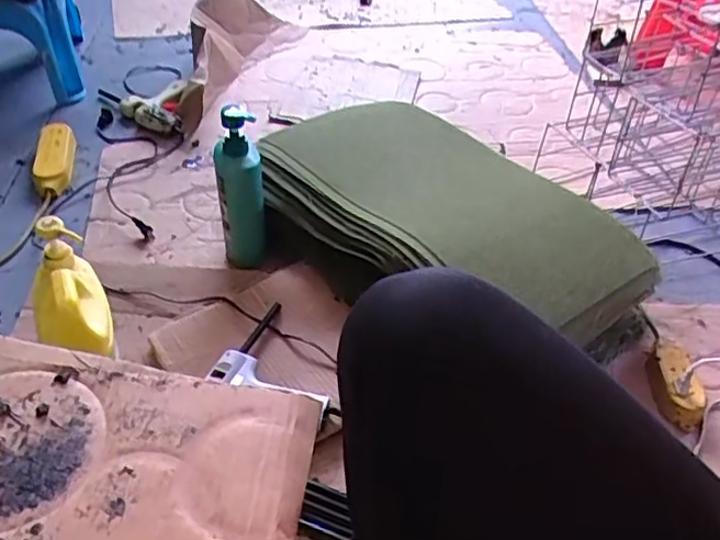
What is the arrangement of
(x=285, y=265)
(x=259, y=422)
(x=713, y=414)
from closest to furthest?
(x=259, y=422) < (x=713, y=414) < (x=285, y=265)

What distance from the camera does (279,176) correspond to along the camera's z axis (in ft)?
3.384

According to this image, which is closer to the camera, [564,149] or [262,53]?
[564,149]

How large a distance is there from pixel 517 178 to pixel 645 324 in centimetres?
29.3

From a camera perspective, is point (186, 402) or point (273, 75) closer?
point (186, 402)

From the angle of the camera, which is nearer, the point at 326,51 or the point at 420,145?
the point at 420,145

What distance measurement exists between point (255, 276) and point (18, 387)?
0.546 m

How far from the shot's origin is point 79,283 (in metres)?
0.730

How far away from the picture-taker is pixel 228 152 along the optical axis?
925 mm

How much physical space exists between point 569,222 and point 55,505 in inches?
30.07

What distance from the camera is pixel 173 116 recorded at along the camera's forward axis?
1.285 meters

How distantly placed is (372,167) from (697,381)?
21.70 inches

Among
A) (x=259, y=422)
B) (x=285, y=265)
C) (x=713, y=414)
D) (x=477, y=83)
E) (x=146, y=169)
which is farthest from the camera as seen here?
(x=477, y=83)

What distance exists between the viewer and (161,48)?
1.577 metres

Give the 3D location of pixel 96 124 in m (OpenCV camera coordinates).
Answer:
(-0.518, -0.285, 1.316)

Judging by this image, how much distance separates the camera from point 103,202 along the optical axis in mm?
1139

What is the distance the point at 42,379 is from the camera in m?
0.470

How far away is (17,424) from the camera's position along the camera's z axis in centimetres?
44.2

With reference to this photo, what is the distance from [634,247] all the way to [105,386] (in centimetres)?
76.7

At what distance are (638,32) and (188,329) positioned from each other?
37.07 inches

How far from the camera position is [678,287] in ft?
3.565

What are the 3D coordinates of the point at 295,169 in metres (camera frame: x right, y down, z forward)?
(-0.098, -0.153, 1.023)

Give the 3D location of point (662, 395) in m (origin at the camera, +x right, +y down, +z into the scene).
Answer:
(0.404, 0.168, 0.897)
